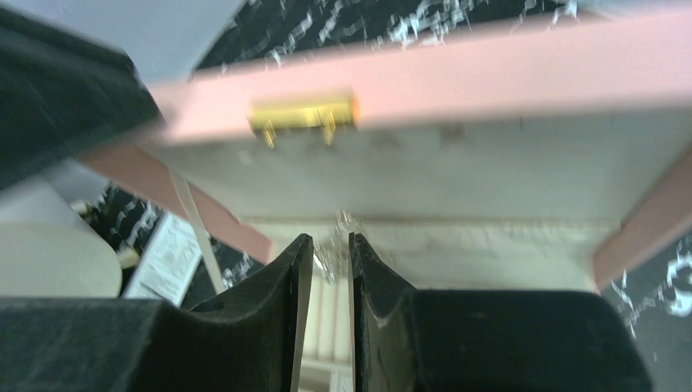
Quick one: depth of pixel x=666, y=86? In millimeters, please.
about 73 millimeters

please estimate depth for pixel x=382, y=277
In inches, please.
about 3.7 inches

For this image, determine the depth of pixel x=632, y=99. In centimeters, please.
about 7.5 centimeters

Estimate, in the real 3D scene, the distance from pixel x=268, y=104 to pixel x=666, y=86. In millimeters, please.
about 96 millimeters

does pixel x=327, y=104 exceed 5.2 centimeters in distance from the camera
yes

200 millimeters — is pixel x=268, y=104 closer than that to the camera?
yes

